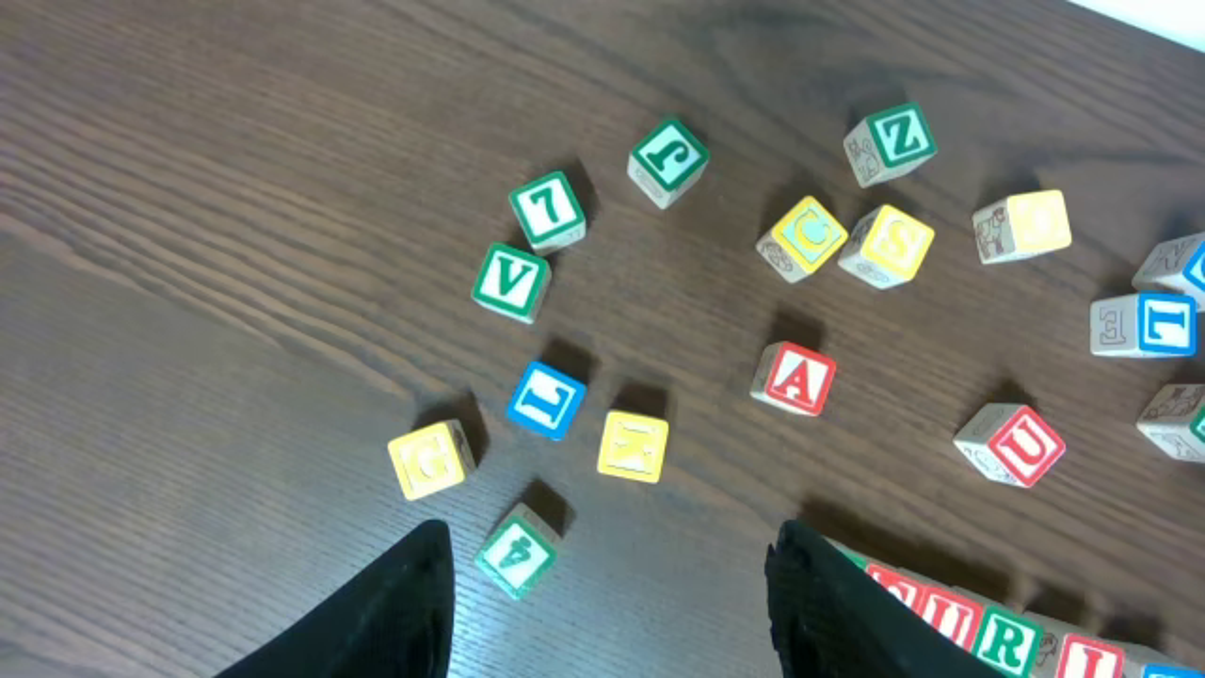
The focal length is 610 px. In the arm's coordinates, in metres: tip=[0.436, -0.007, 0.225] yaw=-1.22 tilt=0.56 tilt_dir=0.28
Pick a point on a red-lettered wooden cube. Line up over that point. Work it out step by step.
Red-lettered wooden cube: at (793, 379)
Spot straight below the gripper: (585, 449)
Error right in the picture: about 0.101 m
Error up in the picture: about 0.038 m
Picture right, in the arm's axes = (cos(yaw), sin(yaw)) = (cos(-1.22), sin(-1.22)) = (0.344, -0.939)
Picture up, in the arm's axes = (-sin(yaw), cos(yaw)) = (0.939, 0.344)
Move = error right * picture right + error up * picture up = 0.101 * (0.344, -0.939) + 0.038 * (0.939, 0.344) = (0.070, -0.082) m
Goal = tip + move = (0.436, -0.007) + (0.070, -0.082) = (0.506, -0.089) m
Length of the move = sqrt(0.070^2 + (-0.082)^2) = 0.108 m
Lined up to begin with (within 0.02 m)? 0.108 >= 0.02, so no
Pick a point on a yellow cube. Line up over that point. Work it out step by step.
Yellow cube: at (633, 434)
Spot straight below the gripper: (585, 449)
Error right in the picture: about 0.023 m
Error up in the picture: about 0.010 m
Picture right, in the arm's axes = (cos(yaw), sin(yaw)) = (cos(-1.22), sin(-1.22)) = (0.344, -0.939)
Picture up, in the arm's axes = (-sin(yaw), cos(yaw)) = (0.939, 0.344)
Move = error right * picture right + error up * picture up = 0.023 * (0.344, -0.939) + 0.010 * (0.939, 0.344) = (0.017, -0.018) m
Goal = tip + move = (0.436, -0.007) + (0.017, -0.018) = (0.453, -0.025) m
Length of the move = sqrt(0.017^2 + (-0.018)^2) = 0.025 m
Lined up to begin with (within 0.02 m)? 0.025 >= 0.02, so no
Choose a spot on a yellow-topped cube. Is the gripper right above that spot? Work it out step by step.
Yellow-topped cube: at (804, 238)
Spot straight below the gripper: (585, 449)
Error right in the picture: about 0.108 m
Error up in the picture: about 0.108 m
Picture right, in the arm's axes = (cos(yaw), sin(yaw)) = (cos(-1.22), sin(-1.22)) = (0.344, -0.939)
Picture up, in the arm's axes = (-sin(yaw), cos(yaw)) = (0.939, 0.344)
Move = error right * picture right + error up * picture up = 0.108 * (0.344, -0.939) + 0.108 * (0.939, 0.344) = (0.139, -0.064) m
Goal = tip + move = (0.436, -0.007) + (0.139, -0.064) = (0.575, -0.071) m
Length of the move = sqrt(0.139^2 + (-0.064)^2) = 0.153 m
Lined up (within 0.02 m)? 0.153 >= 0.02, so no
